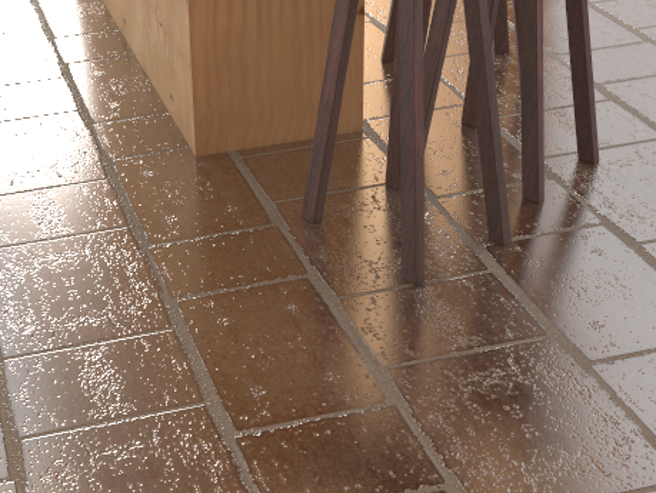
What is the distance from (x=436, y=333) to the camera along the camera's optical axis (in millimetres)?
3014

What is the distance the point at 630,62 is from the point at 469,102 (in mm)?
794

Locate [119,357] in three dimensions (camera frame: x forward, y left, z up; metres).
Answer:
(2.91, 0.48, -0.26)

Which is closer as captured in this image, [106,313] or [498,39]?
[106,313]

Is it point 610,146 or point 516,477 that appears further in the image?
point 610,146

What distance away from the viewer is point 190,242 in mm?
3367

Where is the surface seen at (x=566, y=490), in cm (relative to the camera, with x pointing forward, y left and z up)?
(256, -45, -47)

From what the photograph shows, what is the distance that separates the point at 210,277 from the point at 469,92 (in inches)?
45.5

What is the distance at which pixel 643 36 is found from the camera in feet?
15.2

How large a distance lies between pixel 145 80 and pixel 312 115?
2.46 feet

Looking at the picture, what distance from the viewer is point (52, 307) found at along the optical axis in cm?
309

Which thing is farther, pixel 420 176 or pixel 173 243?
pixel 173 243

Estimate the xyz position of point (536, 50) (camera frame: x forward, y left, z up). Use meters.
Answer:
(3.40, -0.55, 0.52)

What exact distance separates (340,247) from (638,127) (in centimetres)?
116

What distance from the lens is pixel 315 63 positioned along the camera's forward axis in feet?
12.4

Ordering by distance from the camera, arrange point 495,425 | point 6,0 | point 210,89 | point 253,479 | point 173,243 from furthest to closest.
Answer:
point 6,0 > point 210,89 > point 173,243 > point 495,425 > point 253,479

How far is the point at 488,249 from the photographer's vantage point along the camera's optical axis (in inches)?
132

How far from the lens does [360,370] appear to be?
2.88 meters

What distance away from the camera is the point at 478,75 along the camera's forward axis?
3.16 m

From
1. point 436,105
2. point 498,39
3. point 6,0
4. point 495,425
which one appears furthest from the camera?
point 6,0

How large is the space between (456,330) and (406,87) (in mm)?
580

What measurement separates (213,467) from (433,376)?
563 millimetres

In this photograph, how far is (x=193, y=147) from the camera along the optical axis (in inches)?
150
